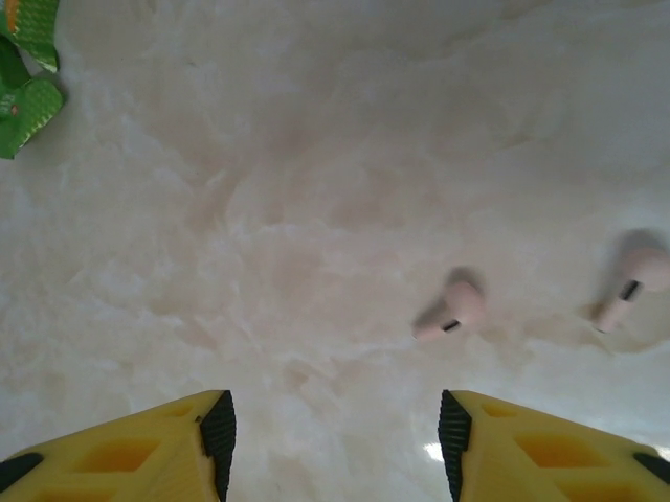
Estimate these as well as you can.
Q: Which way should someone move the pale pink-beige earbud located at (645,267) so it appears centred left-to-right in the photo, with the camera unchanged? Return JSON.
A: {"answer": "left"}
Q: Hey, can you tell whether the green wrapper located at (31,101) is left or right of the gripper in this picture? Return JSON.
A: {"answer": "left"}
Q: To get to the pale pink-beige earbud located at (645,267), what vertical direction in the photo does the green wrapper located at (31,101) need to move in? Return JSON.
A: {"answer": "down"}
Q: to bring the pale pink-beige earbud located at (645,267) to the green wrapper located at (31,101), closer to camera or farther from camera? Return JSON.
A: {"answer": "farther"}
